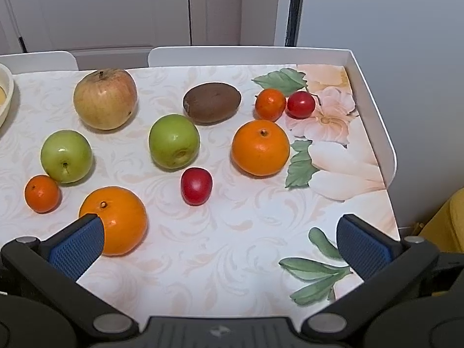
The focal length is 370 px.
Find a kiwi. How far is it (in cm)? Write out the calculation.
Location: (212, 103)
Endpoints: (184, 109), (240, 95)
Apparent span = sqrt((240 - 184)^2 + (109 - 95)^2) = 58 px
True span: about 6.6 cm
Depth = focal length * true span / apparent span = 370 * 6.6 / 58 = 42.1 cm
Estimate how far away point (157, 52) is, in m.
0.473
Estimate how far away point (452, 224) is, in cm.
69.3
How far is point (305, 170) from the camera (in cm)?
37.8
